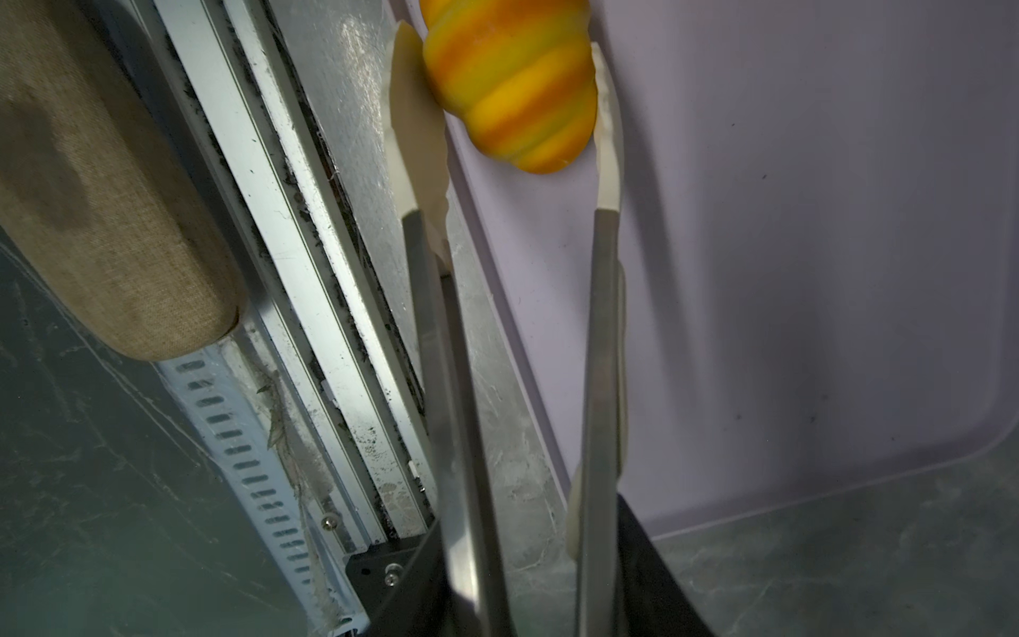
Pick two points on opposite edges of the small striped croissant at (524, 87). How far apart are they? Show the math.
Actual size: about 6.1 cm
Edge pixels: (431, 87), (595, 87)
Size in the image = 595 - 431 = 164 px
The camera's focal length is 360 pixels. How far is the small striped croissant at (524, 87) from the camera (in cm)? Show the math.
Distance from the camera = focal length * actual size / size in the image = 360 * 6.1 / 164 = 13.4 cm
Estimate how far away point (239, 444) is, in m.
0.220
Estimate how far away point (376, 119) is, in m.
0.173
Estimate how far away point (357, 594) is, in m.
0.257
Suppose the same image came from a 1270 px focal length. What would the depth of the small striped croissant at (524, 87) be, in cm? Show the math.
Distance from the camera = focal length * actual size / size in the image = 1270 * 6.1 / 164 = 47.2 cm
